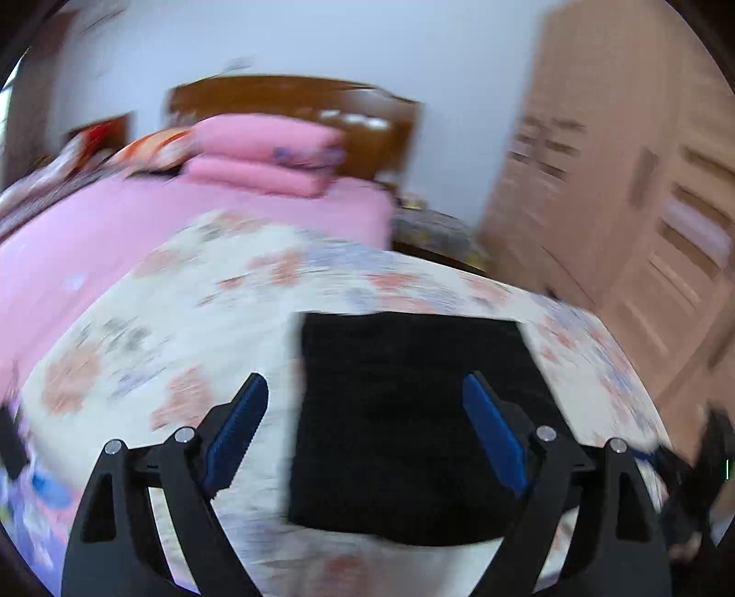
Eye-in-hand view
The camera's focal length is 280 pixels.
farther target (the point at (217,247), the point at (429,69)): the point at (429,69)
sensor-to-point at (371,121) distance: 135 centimetres
the point at (481,278) or the point at (239,109) in front: the point at (481,278)
spatial distance the point at (362,85) to the point at (371,121): 25 centimetres
distance to the point at (362,85) minus distance to the point at (300,450): 107 centimetres
distance the point at (481,278) to the point at (239,109): 169 centimetres
